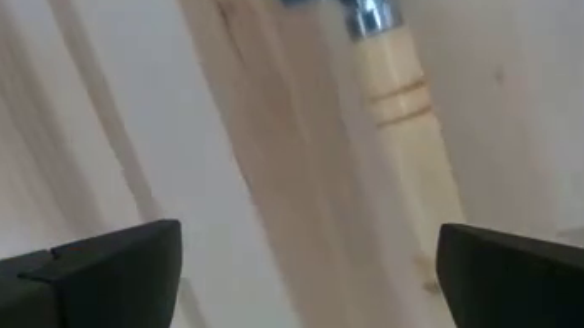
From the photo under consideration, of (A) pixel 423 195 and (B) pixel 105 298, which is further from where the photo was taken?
(A) pixel 423 195

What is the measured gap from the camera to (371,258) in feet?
0.601

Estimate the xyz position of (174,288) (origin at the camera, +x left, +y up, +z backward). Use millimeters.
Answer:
(22, -23, -99)

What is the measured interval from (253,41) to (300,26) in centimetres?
1.5

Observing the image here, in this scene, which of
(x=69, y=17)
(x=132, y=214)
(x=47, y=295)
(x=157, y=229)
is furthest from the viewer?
(x=132, y=214)

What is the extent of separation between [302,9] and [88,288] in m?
0.112

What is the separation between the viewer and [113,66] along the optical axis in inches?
6.93

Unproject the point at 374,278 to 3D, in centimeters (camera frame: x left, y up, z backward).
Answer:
(-2.7, -3.8, -18.6)

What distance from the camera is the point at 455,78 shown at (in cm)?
15.6

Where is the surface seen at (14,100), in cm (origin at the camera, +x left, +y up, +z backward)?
(9.9, 2.3, -18.9)

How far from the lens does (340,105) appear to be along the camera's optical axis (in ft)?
0.541

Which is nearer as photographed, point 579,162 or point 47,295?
point 47,295

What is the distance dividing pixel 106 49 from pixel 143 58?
13mm

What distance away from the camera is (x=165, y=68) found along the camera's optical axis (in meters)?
0.172

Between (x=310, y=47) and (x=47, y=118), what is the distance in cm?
9.7

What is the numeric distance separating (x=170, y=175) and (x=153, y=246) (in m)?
0.102

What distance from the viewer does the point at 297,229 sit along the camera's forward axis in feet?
0.607

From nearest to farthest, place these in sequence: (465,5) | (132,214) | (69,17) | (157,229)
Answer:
(157,229), (465,5), (69,17), (132,214)

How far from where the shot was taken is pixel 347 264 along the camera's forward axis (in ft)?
0.610

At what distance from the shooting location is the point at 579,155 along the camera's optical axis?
15.7cm

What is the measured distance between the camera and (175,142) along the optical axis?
7.15 inches

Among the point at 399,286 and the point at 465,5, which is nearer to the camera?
the point at 465,5

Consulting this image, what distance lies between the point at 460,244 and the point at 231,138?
3.71 inches
